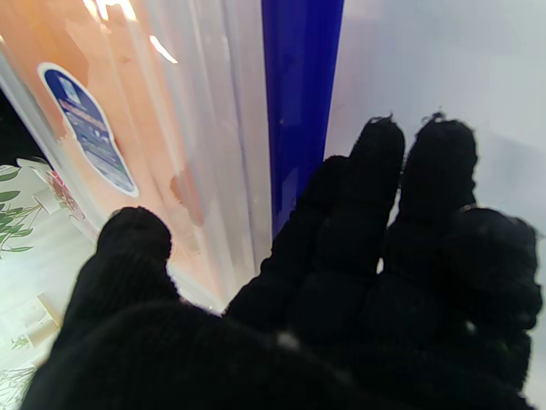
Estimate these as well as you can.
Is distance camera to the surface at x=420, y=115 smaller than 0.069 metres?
nope
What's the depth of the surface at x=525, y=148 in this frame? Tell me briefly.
It's 0.098 metres away.
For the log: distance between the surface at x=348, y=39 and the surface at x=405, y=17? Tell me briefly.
Around 0.023 metres, point to point.
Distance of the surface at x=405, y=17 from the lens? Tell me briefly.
The surface at x=405, y=17 sits about 0.101 metres away.
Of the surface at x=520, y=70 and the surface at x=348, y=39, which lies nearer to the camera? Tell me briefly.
The surface at x=520, y=70 is closest.
